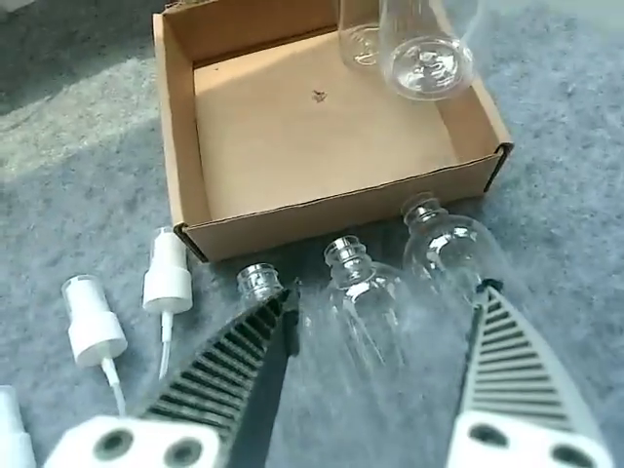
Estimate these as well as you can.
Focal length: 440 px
Who's farther from the camera here, the box seen at (323, 126) or the spot at (264, 382)?
=> the box seen at (323, 126)
what depth is the spot at (331, 347) at
Roughly is fine.
=> 8 in
Is the spot at (376, 88) nearer the camera than the spot at (269, 241) is?
=> no
Which one's nearer, the spot at (376, 159) or the spot at (424, 422)?
=> the spot at (424, 422)
